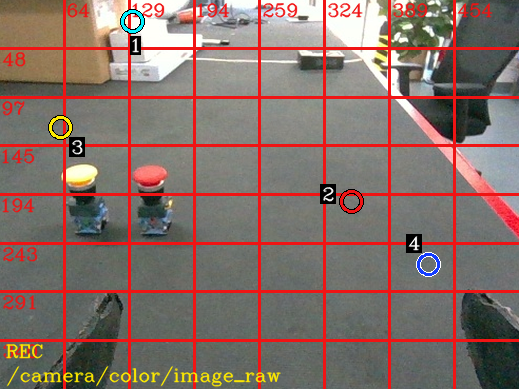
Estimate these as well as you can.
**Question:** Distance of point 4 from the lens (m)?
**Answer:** 0.474 m

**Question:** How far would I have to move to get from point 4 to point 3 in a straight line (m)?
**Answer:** 0.727 m

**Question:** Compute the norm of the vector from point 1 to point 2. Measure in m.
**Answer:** 1.075 m

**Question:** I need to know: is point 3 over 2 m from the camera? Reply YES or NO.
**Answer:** NO

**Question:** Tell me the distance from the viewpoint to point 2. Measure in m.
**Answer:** 0.603 m

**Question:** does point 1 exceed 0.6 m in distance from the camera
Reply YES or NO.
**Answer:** YES

